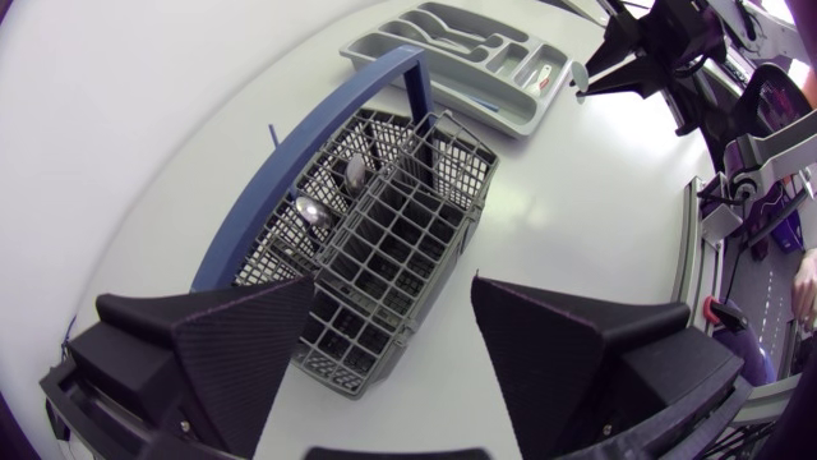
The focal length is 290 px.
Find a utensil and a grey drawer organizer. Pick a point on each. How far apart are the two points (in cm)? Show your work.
Utensil: pixel (313, 211), depth ≈ 20.1 cm
Grey drawer organizer: pixel (492, 63), depth ≈ 42.1 cm
Difference in the image plane ≈ 32.8 cm
Depth difference = 42.1 − 20.1 = 22.0 cm
Straight-line distance = √(difference in the image plane² + depth difference²) = √(32.8² + 22.0²) = 39.5 cm
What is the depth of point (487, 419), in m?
0.225
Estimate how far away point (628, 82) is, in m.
0.161
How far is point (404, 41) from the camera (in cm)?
45.3
